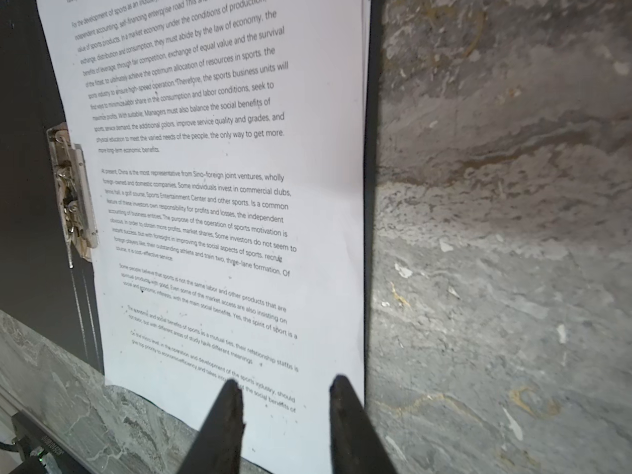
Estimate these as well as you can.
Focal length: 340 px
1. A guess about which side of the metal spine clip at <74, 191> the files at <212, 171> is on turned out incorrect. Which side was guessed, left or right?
Left.
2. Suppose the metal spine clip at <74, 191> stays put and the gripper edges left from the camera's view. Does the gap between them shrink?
Yes.
